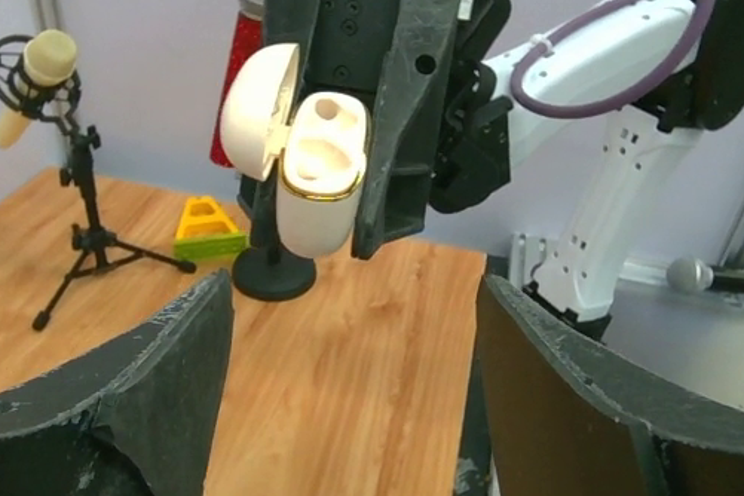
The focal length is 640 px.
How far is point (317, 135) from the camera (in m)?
0.178
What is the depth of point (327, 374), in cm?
70.8
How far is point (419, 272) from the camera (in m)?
0.872
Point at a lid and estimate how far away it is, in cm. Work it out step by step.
Location: (257, 104)
Edge pixels: (224, 103), (288, 114)
Apparent size = sqrt((288 - 224)**2 + (114 - 103)**2) = 65 px
True size ~ 1.8 cm
Distance = focal length * true size / apparent size = 640 * 1.8 / 65 = 17.7 cm
